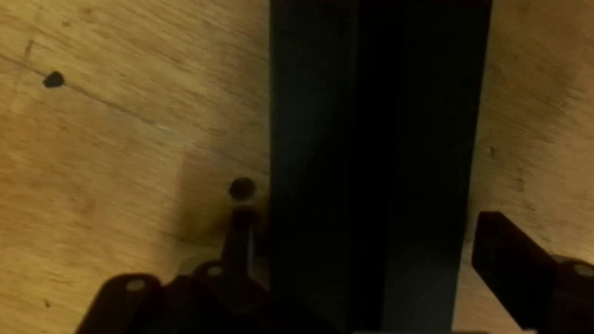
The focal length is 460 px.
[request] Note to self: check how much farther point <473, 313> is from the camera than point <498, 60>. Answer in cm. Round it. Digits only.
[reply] 3
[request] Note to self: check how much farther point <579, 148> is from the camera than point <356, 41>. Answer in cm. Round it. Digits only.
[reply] 3
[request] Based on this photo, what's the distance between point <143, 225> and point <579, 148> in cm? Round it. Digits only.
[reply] 16
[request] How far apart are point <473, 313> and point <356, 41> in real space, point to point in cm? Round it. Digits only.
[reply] 12
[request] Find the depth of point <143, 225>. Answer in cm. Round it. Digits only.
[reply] 16
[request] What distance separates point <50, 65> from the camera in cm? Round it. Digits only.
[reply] 14
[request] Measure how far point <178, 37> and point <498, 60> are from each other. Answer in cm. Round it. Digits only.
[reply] 10
